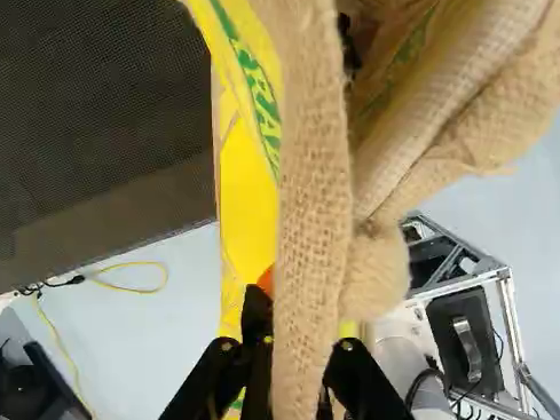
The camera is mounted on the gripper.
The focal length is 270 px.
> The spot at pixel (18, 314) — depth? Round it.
Its depth is about 148 cm.
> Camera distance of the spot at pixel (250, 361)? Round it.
12 cm, roughly.
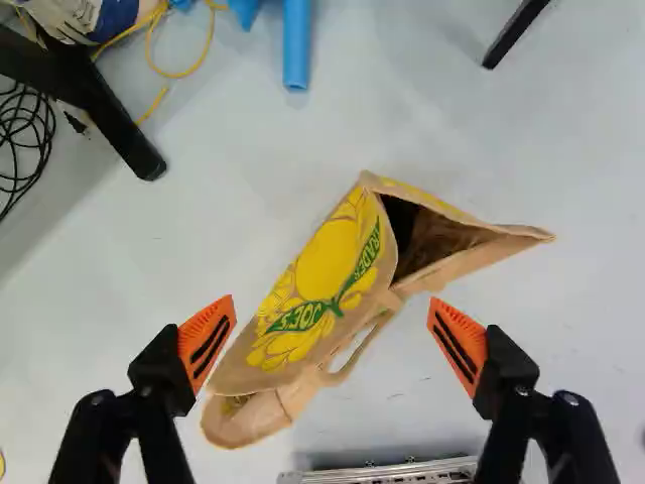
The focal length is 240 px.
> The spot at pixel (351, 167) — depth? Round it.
Its depth is about 58 cm.
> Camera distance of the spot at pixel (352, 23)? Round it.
55 cm, roughly.
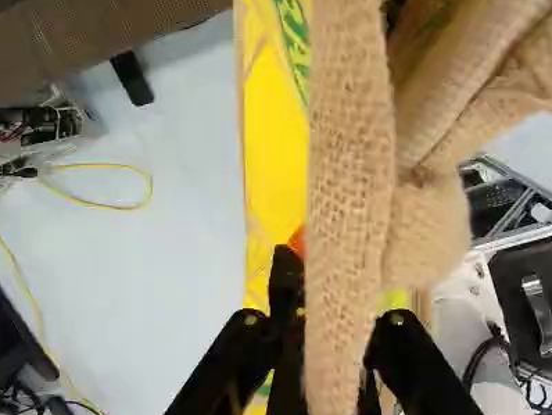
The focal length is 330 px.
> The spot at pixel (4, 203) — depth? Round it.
Its depth is about 154 cm.
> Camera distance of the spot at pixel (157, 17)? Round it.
45 cm, roughly.
